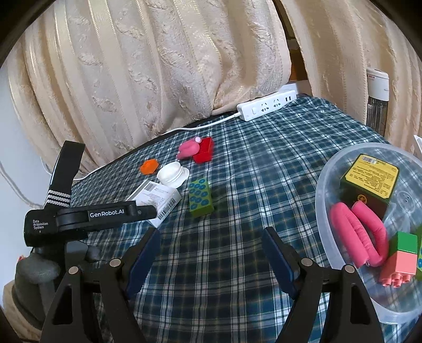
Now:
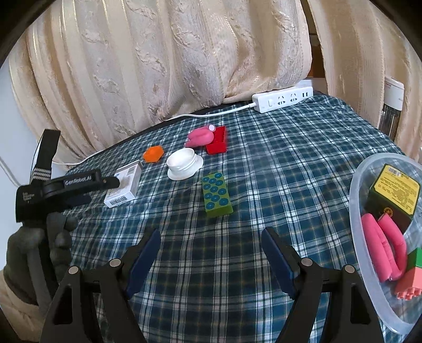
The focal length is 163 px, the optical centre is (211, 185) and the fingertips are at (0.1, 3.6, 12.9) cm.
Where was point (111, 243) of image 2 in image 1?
[114, 245]
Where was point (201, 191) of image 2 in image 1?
[188, 196]
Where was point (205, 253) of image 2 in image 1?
[190, 247]
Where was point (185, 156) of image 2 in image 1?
[173, 169]
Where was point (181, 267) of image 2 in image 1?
[170, 259]
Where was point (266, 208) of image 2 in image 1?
[243, 206]
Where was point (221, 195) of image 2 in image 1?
[203, 197]
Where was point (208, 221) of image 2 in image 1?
[193, 220]
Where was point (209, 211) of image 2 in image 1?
[193, 211]
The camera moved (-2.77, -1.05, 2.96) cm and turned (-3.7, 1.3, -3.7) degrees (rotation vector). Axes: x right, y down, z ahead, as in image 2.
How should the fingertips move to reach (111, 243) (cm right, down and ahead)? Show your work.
Same point in image 1: (114, 245)
Lens distortion: significant, but it mostly cancels in the depth
Without the rotation = (114, 245) rotated by (3.7, -1.3, 3.7) degrees = (108, 228)
Disparity in y = 228 − 243 = -15 px
Pixels from centre = 228 − 185 = 43 px
Depth = (focal length × move down − pixels from centre × move ahead) ÷ disparity = (163 × (-1.05) − 43 × 2.96) ÷ (-15) = (-171.15 − 127.28) ÷ (-15) = -298.43 ÷ (-15) = 19.9 cm
Right of the camera ≈ -15.0 cm
Down from the camera ≈ 8.6 cm
Offset = (right, down, depth) − fingertips = (-15.0, 8.6, 19.9) − (0.1, 3.6, 12.9) = (-15.1, 5.0, 7.0) cm
Between the fingers? no
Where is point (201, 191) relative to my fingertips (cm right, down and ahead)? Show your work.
Same point in image 1: (188, 196)
Lens distortion: small
Without the rotation = (188, 196) rotated by (3.7, -1.3, 3.7) degrees = (184, 184)
Disparity in x = 184 − 201 = -17 px
Pixels from centre = 184 − 211 = -27 px
Depth = (focal length × move right − pixels from centre × move ahead) ÷ disparity = (163 × (-2.77) − (-27) × 2.96) ÷ (-17) = (-451.51 − (-79.92)) ÷ (-17) = -371.59 ÷ (-17) = 21.9 cm
Right of the camera = (x − centre x) × depth ÷ focal length = (201 − 211) × 21.9 ÷ 163 = -1.3 cm
Down from the camera = (y − centre y) × depth ÷ focal length = (191 − 185) × 21.9 ÷ 163 = 0.8 cm
Offset = (right, down, depth) − fingertips = (-1.3, 0.8, 21.9) − (0.1, 3.6, 12.9) = (-1.4, -2.8, 9.0) cm
Between the fingers? no
